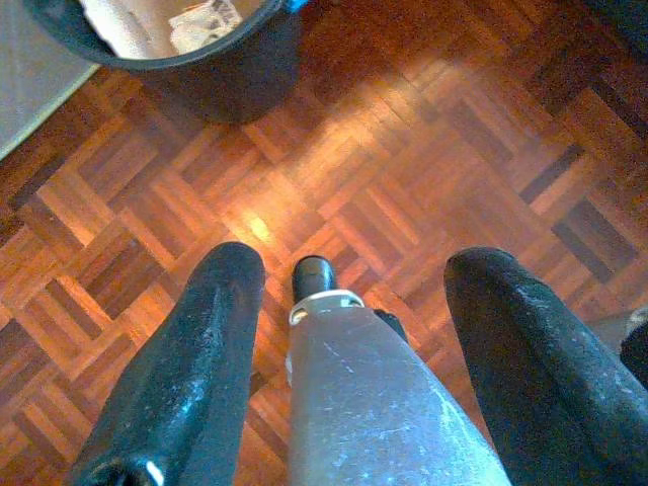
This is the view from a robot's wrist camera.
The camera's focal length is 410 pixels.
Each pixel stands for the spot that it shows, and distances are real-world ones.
The Euclidean distance from point x=523, y=153 to point x=5, y=27 measures 740 mm.
Seen from the camera, point x=5, y=27 lies at a depth of 502 mm.
The z-distance from the camera to point x=523, y=153 is 649 mm.
Point x=342, y=15 sits 656 mm from the camera.
